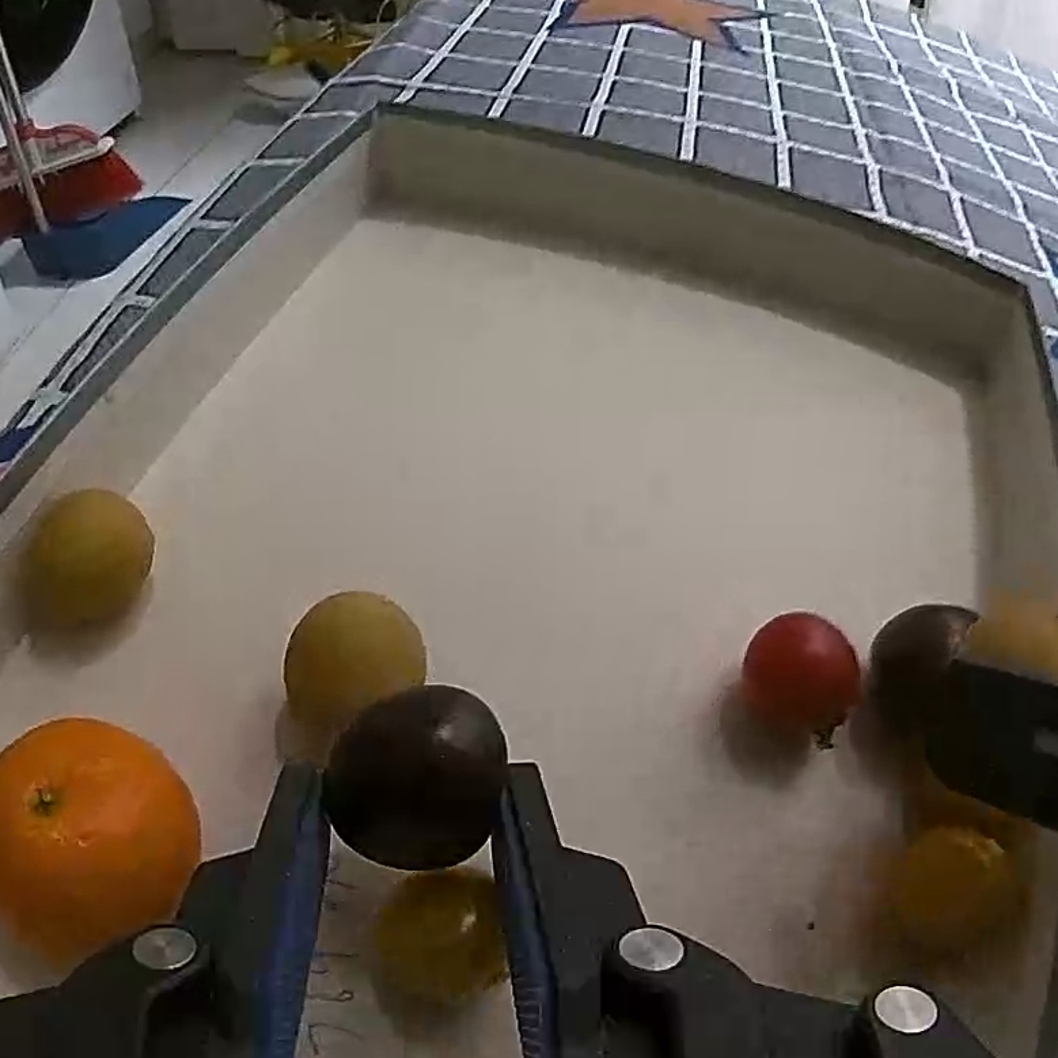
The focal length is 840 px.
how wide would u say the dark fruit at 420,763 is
About 2.4 cm
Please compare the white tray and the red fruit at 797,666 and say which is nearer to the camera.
The red fruit
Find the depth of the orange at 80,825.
About 11.1 cm
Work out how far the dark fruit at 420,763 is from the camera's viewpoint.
About 10.7 cm
